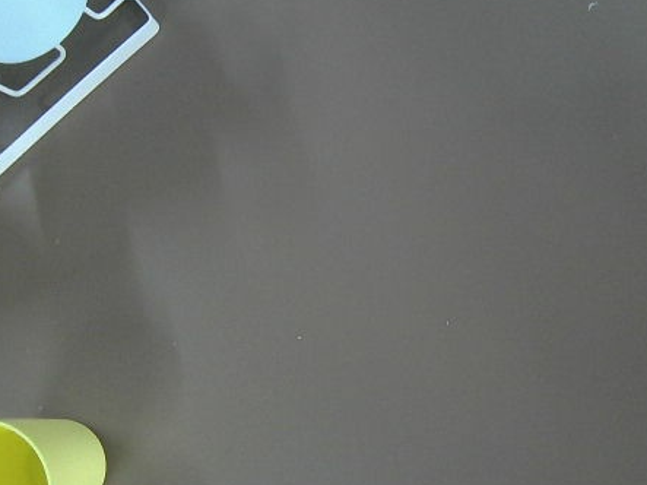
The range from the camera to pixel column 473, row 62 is 41.5cm.
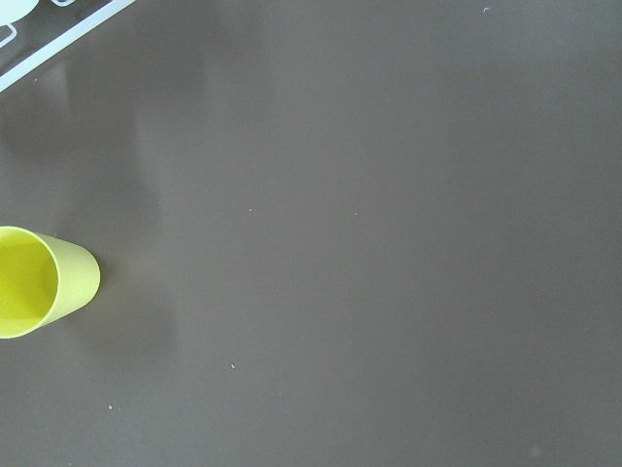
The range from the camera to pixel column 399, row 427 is 37.1cm.
